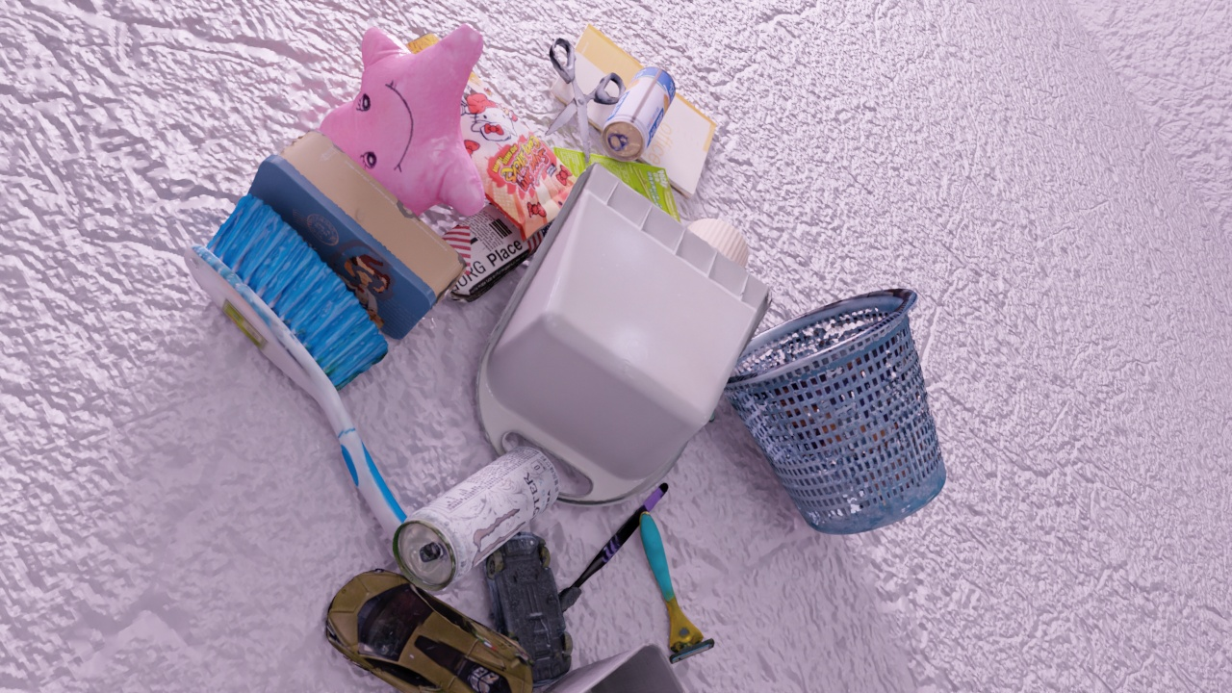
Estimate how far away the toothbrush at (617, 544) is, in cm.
78.6
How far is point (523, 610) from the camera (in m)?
0.681
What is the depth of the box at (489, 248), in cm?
83.0
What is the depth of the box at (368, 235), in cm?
71.8
